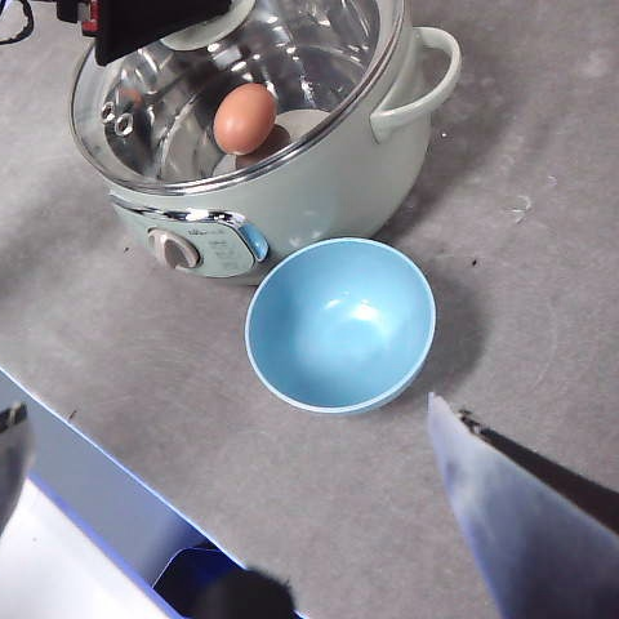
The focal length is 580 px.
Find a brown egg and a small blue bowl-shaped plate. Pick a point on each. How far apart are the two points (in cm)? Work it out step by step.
Brown egg: pixel (245, 117), depth ≈ 43.0 cm
Small blue bowl-shaped plate: pixel (341, 323), depth ≈ 41.4 cm
Difference across the image ≈ 16.6 cm
Depth difference = 43.0 − 41.4 = 1.6 cm
Total distance = √(difference across the image² + depth difference²) = √(16.6² + 1.6²) = 16.7 cm
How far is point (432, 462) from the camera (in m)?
0.358
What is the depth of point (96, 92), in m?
0.429
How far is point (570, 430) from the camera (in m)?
0.337
